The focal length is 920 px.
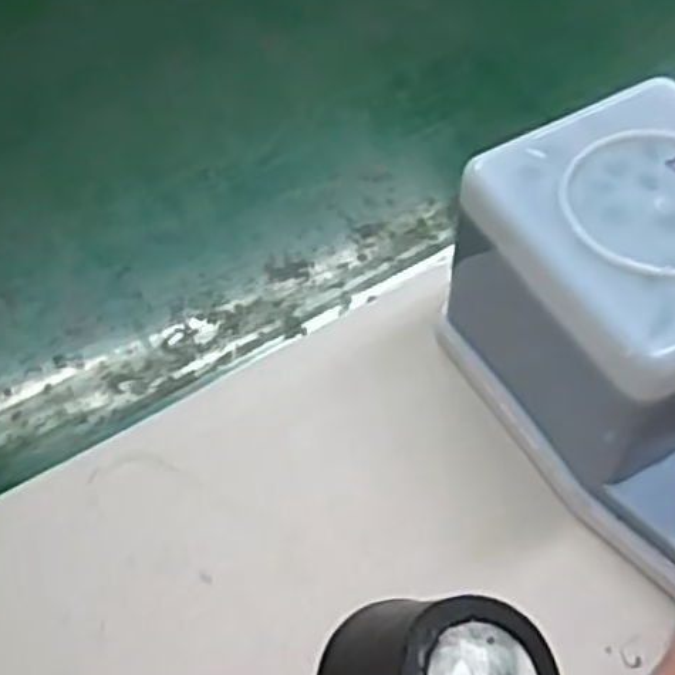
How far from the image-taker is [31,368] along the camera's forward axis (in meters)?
0.428

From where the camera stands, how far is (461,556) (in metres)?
0.352

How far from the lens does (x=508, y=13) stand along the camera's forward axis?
566 mm

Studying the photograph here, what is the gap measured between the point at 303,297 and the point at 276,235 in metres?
0.045

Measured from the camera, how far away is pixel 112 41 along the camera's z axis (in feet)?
1.864

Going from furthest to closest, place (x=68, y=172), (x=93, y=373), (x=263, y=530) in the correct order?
(x=68, y=172), (x=93, y=373), (x=263, y=530)

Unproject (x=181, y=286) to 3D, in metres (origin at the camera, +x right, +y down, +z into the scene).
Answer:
(-0.077, -0.025, 0.456)

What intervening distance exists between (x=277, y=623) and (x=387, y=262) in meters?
0.194

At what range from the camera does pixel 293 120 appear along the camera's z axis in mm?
529

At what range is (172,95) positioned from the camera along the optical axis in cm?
53.9

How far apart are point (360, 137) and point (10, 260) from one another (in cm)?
19.9

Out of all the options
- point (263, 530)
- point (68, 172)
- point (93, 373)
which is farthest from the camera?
point (68, 172)

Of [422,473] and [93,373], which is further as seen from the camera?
[93,373]

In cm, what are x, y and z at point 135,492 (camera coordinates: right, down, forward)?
(-8.3, 6.4, 37.2)

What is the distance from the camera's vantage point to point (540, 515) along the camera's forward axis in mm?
361

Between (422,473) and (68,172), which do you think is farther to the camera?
(68,172)

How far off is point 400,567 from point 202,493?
0.280 ft

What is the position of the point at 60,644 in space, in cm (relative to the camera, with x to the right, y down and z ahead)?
(-10.3, 11.4, 33.5)

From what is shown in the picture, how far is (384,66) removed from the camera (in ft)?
1.805

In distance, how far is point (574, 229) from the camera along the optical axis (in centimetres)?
31.4

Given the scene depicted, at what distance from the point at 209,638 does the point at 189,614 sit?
13 mm

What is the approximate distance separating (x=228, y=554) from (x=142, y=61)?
0.326m
